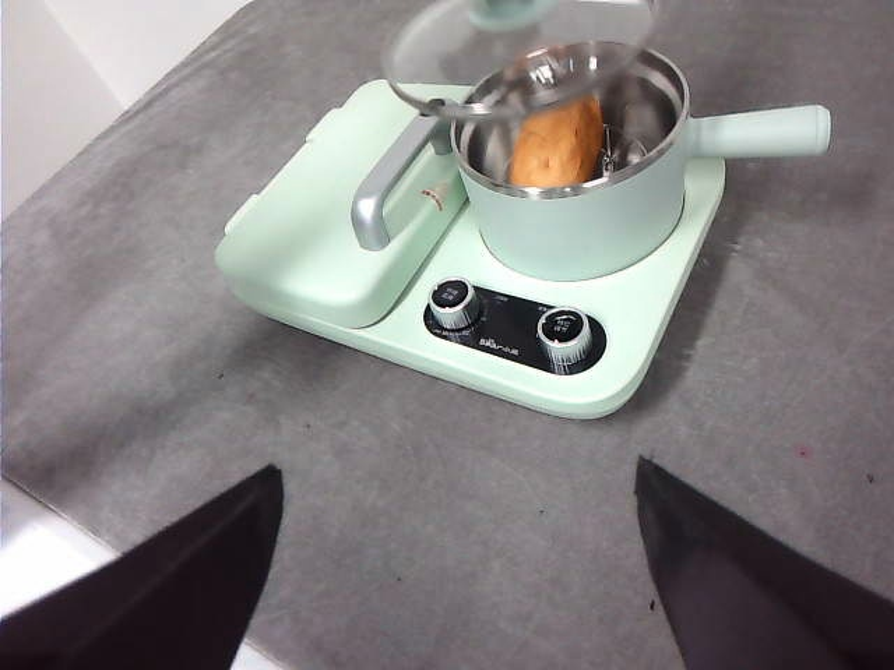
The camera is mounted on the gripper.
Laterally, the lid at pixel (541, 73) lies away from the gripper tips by 60 mm to the right.
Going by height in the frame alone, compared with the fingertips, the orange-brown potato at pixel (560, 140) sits higher.
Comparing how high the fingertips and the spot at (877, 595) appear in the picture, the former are higher.
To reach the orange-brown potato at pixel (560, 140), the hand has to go right.
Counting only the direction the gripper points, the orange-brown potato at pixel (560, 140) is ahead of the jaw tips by 322 mm.
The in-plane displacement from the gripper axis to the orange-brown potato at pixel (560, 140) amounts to 66 mm to the right and 41 mm up.
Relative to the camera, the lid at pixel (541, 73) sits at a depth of 454 mm.
